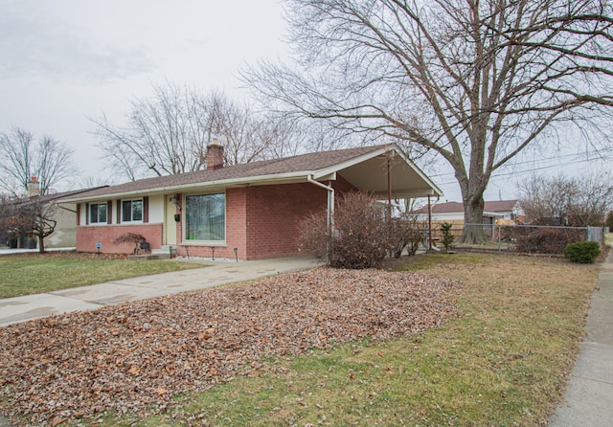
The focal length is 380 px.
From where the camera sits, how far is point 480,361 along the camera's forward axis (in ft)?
11.1

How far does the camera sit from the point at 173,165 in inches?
1135

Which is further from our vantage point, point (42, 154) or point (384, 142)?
point (42, 154)

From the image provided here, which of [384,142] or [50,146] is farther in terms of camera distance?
[50,146]

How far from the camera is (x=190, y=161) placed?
28781mm

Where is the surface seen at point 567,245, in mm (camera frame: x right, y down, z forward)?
(8157, 1003, 11766)

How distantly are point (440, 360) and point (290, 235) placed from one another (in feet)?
31.2

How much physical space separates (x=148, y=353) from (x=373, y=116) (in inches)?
622

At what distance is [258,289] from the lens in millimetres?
6266

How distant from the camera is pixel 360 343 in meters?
3.91

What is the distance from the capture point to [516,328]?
14.3 ft

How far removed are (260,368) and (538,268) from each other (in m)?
9.31

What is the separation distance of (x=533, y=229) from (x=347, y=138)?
8.24 m

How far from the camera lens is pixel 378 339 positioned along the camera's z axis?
158 inches

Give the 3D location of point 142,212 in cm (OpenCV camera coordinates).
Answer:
(-647, -6, 1482)

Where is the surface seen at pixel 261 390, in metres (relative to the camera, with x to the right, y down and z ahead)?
(-0.34, 1.33, 2.84)

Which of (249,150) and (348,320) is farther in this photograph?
(249,150)

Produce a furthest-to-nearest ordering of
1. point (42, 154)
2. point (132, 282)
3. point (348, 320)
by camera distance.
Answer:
point (42, 154) → point (132, 282) → point (348, 320)

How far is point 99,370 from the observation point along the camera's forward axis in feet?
10.4

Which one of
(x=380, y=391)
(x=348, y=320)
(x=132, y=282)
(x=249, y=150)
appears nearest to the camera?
(x=380, y=391)

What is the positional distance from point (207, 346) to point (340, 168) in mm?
7377

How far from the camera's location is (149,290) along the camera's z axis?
6.87 metres

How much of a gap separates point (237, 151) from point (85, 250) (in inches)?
513
